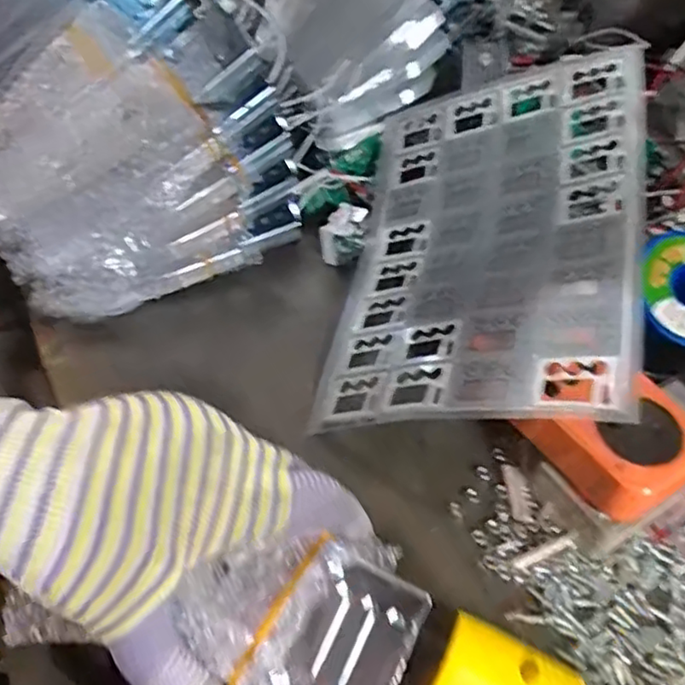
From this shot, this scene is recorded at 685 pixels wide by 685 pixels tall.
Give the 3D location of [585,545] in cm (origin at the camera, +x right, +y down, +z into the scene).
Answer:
(12.8, 10.7, 33.5)

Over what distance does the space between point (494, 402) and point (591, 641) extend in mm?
125

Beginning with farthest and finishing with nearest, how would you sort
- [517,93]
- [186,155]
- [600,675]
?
[517,93] → [186,155] → [600,675]

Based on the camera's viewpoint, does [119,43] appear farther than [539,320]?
Yes

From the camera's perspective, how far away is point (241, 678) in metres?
0.243

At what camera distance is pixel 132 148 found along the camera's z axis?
0.376m

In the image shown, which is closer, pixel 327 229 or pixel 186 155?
pixel 186 155

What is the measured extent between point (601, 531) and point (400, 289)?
186 mm

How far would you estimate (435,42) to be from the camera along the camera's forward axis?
487 mm

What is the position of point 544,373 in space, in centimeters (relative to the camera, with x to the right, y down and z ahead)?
(9.9, 1.5, 31.2)

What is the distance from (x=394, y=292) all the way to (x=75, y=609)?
0.859ft

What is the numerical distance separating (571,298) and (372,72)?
0.249 m

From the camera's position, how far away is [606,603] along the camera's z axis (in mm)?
318

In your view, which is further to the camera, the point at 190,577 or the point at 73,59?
the point at 73,59

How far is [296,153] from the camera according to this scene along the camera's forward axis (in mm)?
448

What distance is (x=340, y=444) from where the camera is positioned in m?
0.374

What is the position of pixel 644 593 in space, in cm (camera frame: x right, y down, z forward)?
(15.4, 12.8, 32.2)

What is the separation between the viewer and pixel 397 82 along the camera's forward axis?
49.8cm

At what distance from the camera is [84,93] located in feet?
1.288

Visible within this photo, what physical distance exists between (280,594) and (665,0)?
0.669m

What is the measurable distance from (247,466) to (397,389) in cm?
13.1

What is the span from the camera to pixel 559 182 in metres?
0.397

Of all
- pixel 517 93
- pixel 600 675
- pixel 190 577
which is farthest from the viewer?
pixel 517 93
